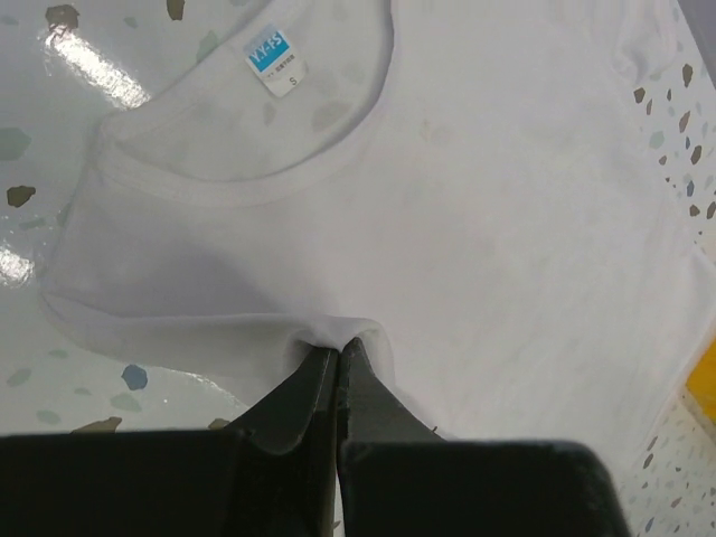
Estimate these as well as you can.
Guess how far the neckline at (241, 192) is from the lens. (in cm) 24.5 cm.
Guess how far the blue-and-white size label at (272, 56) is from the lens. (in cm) 23.6 cm.
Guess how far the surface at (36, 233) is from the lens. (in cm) 20.8 cm.
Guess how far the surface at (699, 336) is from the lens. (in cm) 49.3 cm.
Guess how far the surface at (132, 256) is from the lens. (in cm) 22.8 cm.
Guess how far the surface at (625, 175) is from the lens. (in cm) 38.1 cm.
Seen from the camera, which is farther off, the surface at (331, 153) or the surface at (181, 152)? The surface at (331, 153).
